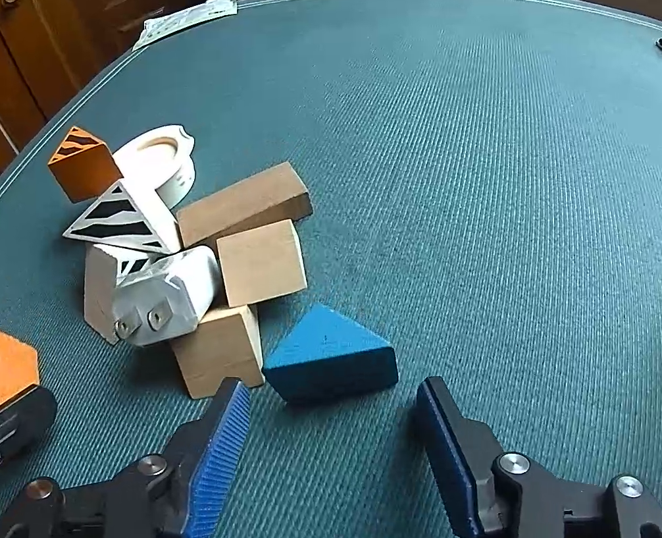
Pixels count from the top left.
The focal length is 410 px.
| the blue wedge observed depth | 11 cm. |
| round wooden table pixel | Can't see any round wooden table. |
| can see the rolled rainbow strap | N. |
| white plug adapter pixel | (166, 305) |
